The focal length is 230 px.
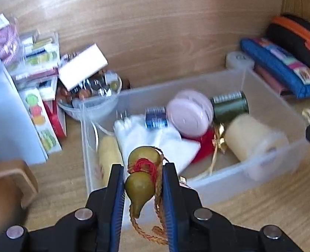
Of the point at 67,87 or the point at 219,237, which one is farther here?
the point at 67,87

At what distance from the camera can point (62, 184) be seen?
0.919 ft

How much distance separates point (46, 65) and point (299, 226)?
36.7 cm

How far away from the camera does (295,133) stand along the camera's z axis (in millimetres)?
252

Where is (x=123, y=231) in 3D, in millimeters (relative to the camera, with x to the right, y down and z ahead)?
(-34, 119, 235)

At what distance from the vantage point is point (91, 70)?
311 millimetres

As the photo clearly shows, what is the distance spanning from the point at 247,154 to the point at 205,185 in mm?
73

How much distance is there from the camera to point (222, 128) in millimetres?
303

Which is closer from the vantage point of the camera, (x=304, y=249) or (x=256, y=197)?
(x=304, y=249)

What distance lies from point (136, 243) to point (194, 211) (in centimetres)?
17.6

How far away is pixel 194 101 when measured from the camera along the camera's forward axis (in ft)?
0.914

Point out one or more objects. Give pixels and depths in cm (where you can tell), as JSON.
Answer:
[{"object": "clear plastic bin", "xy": [274, 167]}, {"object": "small olive gourd charm", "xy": [141, 185], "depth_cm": 11.1}]

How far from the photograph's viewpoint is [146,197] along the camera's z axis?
11.1cm

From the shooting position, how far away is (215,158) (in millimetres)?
289

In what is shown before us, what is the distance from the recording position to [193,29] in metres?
0.409

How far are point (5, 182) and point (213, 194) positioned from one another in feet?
0.740

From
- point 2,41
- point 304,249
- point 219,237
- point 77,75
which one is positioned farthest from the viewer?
point 77,75

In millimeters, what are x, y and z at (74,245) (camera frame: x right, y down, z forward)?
(-25, 38, 61)
